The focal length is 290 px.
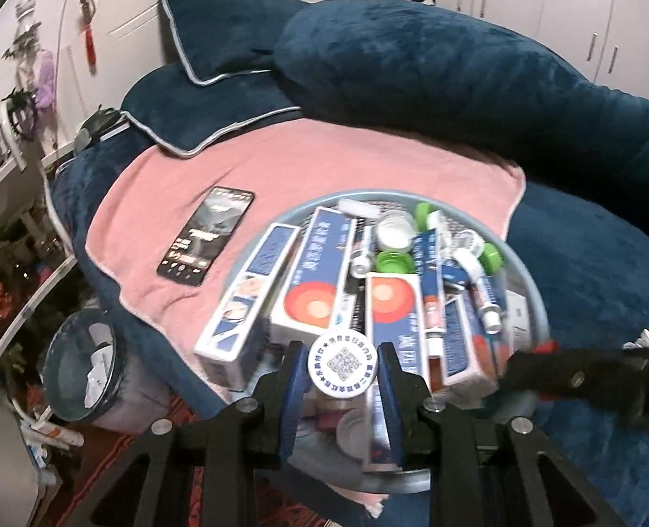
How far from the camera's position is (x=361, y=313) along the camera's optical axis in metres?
0.181

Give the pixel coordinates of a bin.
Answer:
(80, 369)

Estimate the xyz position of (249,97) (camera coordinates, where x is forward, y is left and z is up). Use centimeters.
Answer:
(52.0, 15.8, 34.4)

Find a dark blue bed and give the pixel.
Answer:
(622, 264)

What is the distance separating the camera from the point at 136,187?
392 mm

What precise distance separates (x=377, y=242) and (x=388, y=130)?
0.416 metres

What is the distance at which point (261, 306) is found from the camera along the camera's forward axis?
0.164 meters

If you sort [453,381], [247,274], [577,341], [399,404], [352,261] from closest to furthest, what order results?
1. [399,404]
2. [453,381]
3. [247,274]
4. [352,261]
5. [577,341]

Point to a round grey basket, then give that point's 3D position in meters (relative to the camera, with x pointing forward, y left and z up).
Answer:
(534, 302), at (0.191, -0.169, -0.030)

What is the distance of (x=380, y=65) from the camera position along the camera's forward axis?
0.456m

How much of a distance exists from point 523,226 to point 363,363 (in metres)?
0.394

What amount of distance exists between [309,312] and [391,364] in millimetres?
76

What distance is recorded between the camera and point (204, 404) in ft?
0.770

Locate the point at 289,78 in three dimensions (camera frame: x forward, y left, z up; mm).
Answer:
(530, 80, 396)

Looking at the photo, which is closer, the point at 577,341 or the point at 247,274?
the point at 247,274

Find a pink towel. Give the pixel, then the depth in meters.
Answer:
(346, 160), 0.449 meters

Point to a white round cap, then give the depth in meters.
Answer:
(345, 365), 0.110 meters

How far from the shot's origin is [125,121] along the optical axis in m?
0.498

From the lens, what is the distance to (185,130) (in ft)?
1.449

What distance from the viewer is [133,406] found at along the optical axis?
1.450 feet

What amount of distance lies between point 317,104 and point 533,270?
0.508m

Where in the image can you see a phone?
(206, 236)

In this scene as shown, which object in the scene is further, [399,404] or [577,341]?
[577,341]
